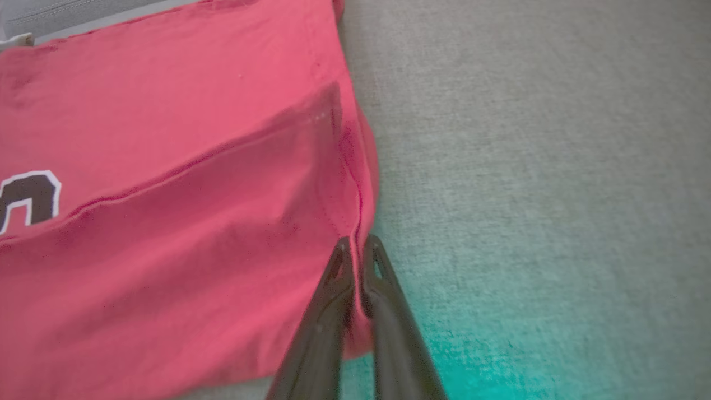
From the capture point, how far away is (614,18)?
15.9 centimetres

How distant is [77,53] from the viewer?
0.179m

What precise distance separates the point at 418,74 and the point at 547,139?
6.7 cm

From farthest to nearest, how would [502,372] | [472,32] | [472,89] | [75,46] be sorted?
[75,46]
[472,32]
[472,89]
[502,372]

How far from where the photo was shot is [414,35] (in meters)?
0.159

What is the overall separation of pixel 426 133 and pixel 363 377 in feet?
0.327

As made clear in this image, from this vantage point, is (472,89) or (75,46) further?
(75,46)

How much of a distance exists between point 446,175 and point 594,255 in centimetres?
6.0

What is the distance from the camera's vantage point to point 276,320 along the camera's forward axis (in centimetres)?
8.9

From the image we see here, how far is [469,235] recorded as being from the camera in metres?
0.102

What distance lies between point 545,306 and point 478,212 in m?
0.039

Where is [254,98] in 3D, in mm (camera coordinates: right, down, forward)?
(-49, -50, 139)

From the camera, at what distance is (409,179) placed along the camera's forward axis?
11.5 centimetres

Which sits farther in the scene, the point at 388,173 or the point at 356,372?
the point at 388,173

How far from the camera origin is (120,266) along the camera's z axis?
0.329 ft

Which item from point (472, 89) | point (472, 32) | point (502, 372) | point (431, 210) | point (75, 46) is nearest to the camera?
point (502, 372)

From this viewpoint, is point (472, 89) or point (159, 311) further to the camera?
point (472, 89)

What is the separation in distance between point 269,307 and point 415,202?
2.64 inches

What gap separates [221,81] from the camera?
15.0 centimetres

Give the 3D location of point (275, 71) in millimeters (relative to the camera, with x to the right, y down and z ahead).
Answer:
(-40, -65, 144)

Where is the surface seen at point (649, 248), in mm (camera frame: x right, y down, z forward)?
(107, 17, 95)

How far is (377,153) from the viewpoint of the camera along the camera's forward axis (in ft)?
0.395

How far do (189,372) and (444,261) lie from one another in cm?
9.5
